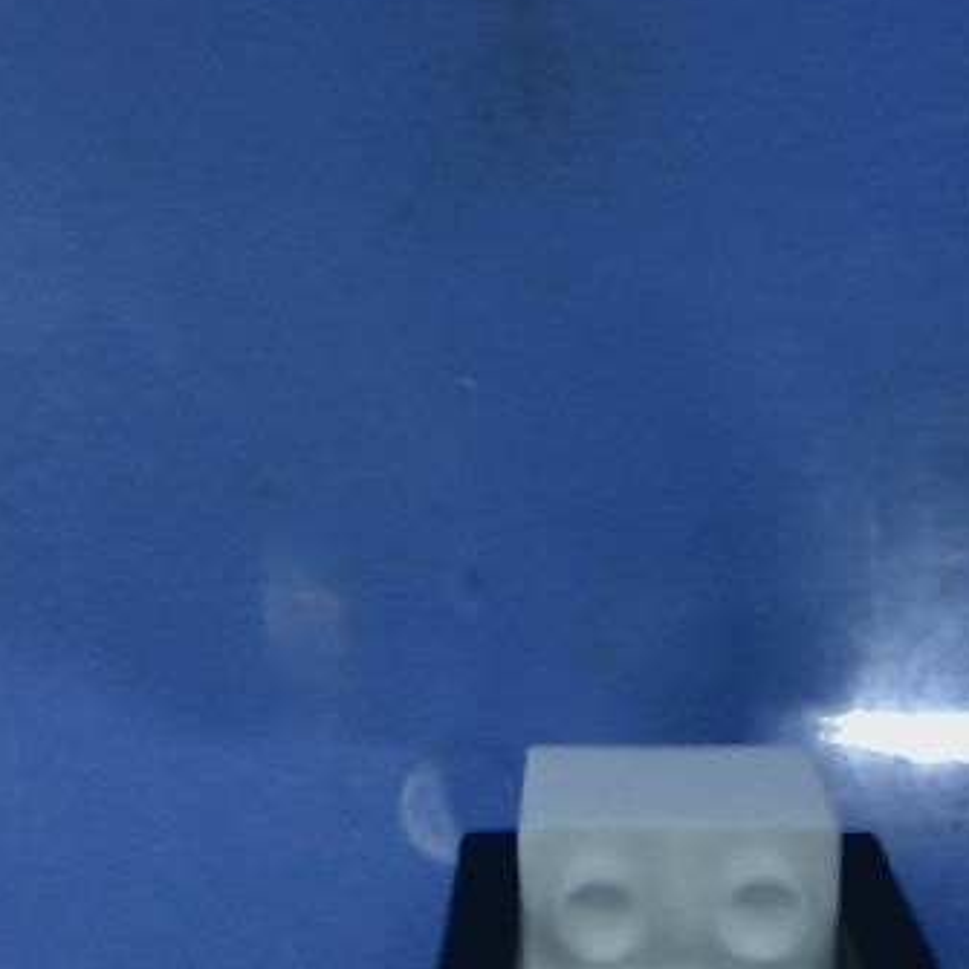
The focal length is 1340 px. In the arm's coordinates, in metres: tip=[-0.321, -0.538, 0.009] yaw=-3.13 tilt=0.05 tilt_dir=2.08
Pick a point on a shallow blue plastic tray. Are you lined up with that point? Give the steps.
Shallow blue plastic tray: at (368, 258)
Spot straight below the gripper: (681, 901)
Gap right in the picture ≈ -0.036 m
Gap up in the picture ≈ 0.076 m
Picture right, in the arm's axes = (cos(yaw), sin(yaw)) = (cos(-3.13), sin(-3.13)) = (-1.000, -0.012)
Picture up, in the arm's axes = (-sin(yaw), cos(yaw)) = (0.012, -1.000)
Move = gap right × picture right + gap up × picture up = -0.036 × (-1.000, -0.012) + 0.076 × (0.012, -1.000) = (0.037, -0.076) m
New position = tip + move = (-0.321, -0.538) + (0.037, -0.076) = (-0.284, -0.614) m
Distance to move = √(0.037² + (-0.076)²) = 0.085 m
Lined up (within 0.02 m)? 0.085 ≥ 0.02, so no
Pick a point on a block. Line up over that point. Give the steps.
Block: at (675, 866)
Spot straight below the gripper: (681, 901)
Gap right in the picture ≈ -0.004 m
Gap up in the picture ≈ 0.018 m
Picture right, in the arm's axes = (cos(yaw), sin(yaw)) = (cos(-3.13), sin(-3.13)) = (-1.000, -0.012)
Picture up, in the arm's axes = (-sin(yaw), cos(yaw)) = (0.012, -1.000)
Move = gap right × picture right + gap up × picture up = -0.004 × (-1.000, -0.012) + 0.018 × (0.012, -1.000) = (0.004, -0.018) m
New position = tip + move = (-0.321, -0.538) + (0.004, -0.018) = (-0.317, -0.556) m
Distance to move = √(0.004² + (-0.018)²) = 0.018 m
Already lined up (within 0.02 m)? 0.018 < 0.02, so yes
